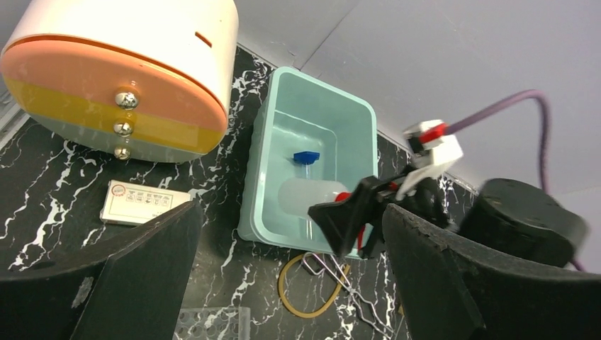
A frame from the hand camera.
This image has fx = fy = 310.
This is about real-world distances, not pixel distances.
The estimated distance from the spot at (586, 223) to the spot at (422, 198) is 11.4 cm.
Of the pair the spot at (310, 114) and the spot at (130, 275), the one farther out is the spot at (310, 114).
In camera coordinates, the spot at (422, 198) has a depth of 29.0 cm.
